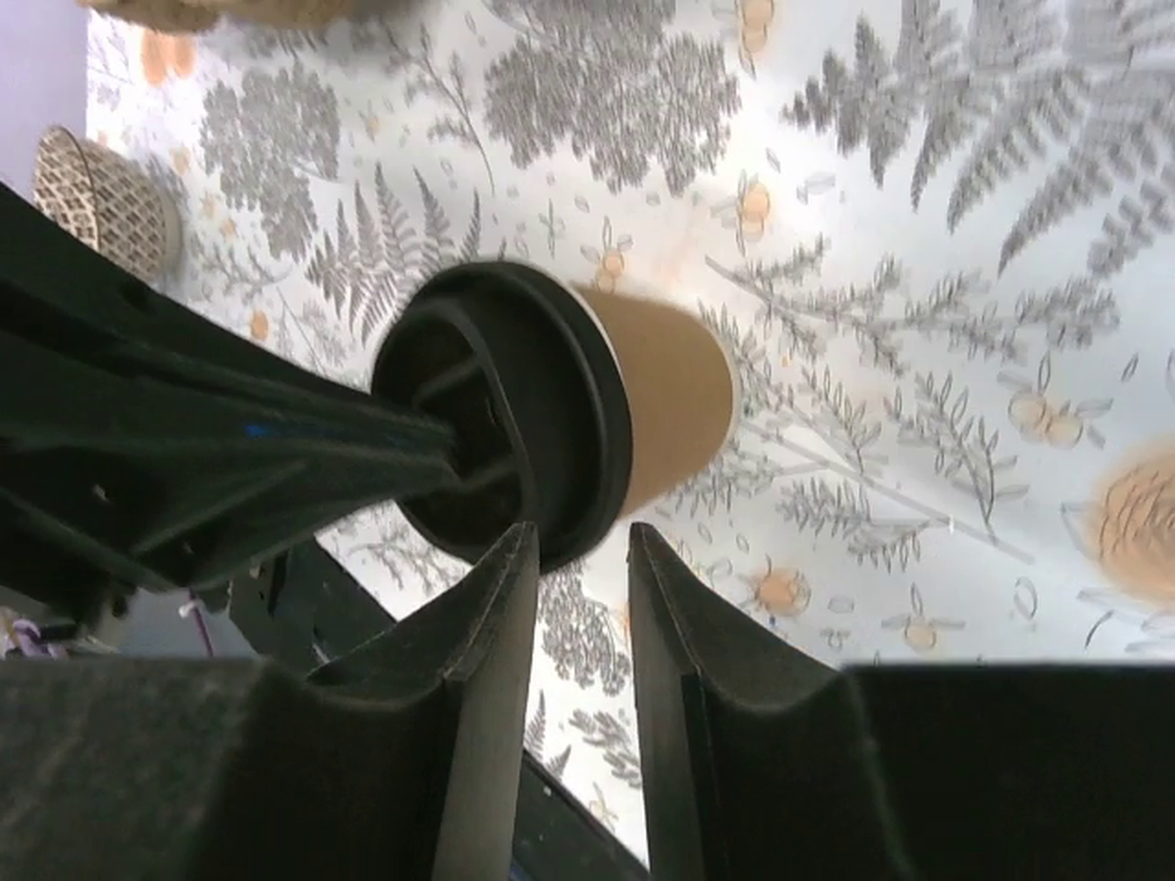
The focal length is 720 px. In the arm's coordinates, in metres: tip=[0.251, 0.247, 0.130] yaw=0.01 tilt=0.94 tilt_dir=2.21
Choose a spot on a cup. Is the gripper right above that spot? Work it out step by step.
Cup: pixel (584, 402)
Where the gripper would land: (808, 461)
Gap right in the picture: about -0.019 m
Gap up in the picture: about 0.026 m
Picture right, in the arm's axes = (cos(yaw), sin(yaw)) = (cos(0.01), sin(0.01)) = (1.000, 0.010)
Picture up, in the arm's axes = (-sin(yaw), cos(yaw)) = (-0.010, 1.000)
Move = gap right * picture right + gap up * picture up = -0.019 * (1.000, 0.010) + 0.026 * (-0.010, 1.000) = (-0.019, 0.026) m
New position = tip + move = (0.251, 0.247) + (-0.019, 0.026) = (0.232, 0.273) m
Distance to move = sqrt((-0.019)^2 + 0.026^2) = 0.032 m
Lined up (within 0.02 m)? 0.032 >= 0.02, so no
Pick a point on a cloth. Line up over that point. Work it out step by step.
Cloth: pixel (907, 200)
Where the gripper would land: (808, 461)
Gap right in the picture: about 0.027 m
Gap up in the picture: about 0.082 m
Picture right, in the arm's axes = (cos(yaw), sin(yaw)) = (cos(0.01), sin(0.01)) = (1.000, 0.010)
Picture up, in the arm's axes = (-sin(yaw), cos(yaw)) = (-0.010, 1.000)
Move = gap right * picture right + gap up * picture up = 0.027 * (1.000, 0.010) + 0.082 * (-0.010, 1.000) = (0.026, 0.082) m
New position = tip + move = (0.251, 0.247) + (0.026, 0.082) = (0.277, 0.329) m
Distance to move = sqrt(0.026^2 + 0.082^2) = 0.086 m
Lined up before moving (within 0.02 m)? 0.086 >= 0.02, so no
